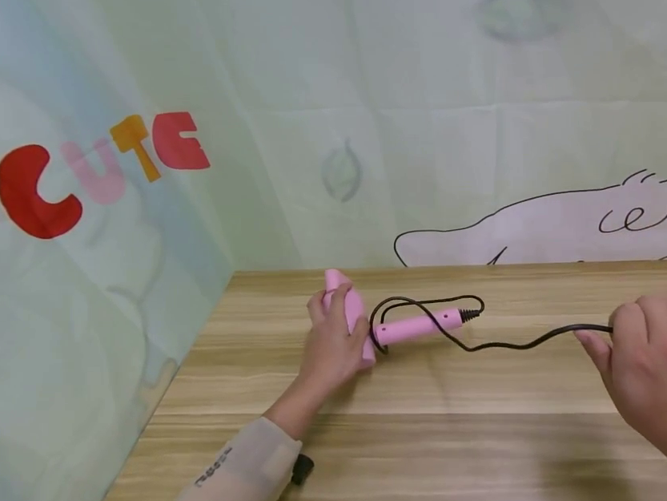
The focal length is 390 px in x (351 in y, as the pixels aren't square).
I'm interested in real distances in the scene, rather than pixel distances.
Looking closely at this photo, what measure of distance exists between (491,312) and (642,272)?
0.932 feet

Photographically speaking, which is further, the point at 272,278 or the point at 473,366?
the point at 272,278

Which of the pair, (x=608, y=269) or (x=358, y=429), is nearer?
(x=358, y=429)

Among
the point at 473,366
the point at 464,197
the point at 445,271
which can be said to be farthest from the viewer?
the point at 445,271

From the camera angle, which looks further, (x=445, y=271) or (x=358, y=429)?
(x=445, y=271)

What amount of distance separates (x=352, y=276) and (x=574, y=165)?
440 mm

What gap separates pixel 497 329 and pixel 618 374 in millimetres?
317

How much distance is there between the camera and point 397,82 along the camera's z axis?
496 millimetres

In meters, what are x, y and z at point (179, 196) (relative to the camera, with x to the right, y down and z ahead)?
(-0.228, -0.092, 0.650)

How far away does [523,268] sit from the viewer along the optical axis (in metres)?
0.665

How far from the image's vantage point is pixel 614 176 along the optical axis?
0.527 m

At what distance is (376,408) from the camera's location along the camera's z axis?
535mm

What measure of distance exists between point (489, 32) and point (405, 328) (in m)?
0.435

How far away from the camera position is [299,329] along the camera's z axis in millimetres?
686

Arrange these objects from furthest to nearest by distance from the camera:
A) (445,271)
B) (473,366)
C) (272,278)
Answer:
(272,278) → (445,271) → (473,366)

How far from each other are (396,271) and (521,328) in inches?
9.97

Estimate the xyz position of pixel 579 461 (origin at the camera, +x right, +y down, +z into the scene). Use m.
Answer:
(0.284, 0.273, 0.419)

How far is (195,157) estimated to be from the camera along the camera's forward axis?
2.089ft

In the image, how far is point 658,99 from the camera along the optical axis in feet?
1.437

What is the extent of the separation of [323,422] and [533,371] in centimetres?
29.7

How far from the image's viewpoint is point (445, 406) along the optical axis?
510mm

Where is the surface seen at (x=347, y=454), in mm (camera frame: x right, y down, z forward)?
(20, 280, 499)

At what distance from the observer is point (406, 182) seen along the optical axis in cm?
60.3
